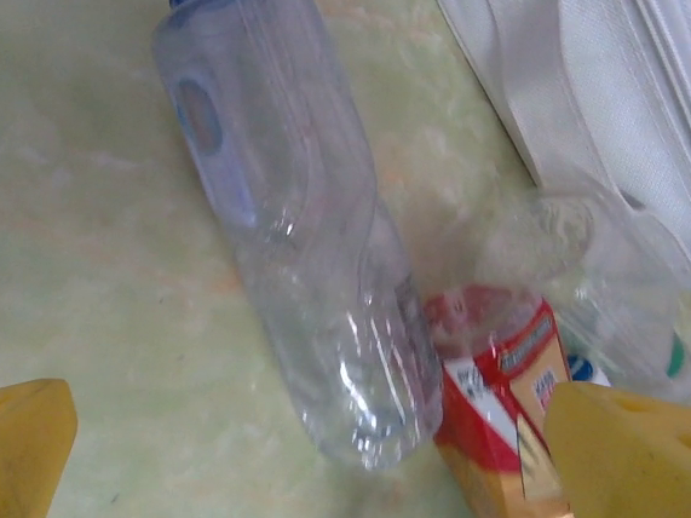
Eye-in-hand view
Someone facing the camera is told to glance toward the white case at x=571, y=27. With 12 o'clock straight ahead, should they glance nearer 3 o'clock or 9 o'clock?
9 o'clock

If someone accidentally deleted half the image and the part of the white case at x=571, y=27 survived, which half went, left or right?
left

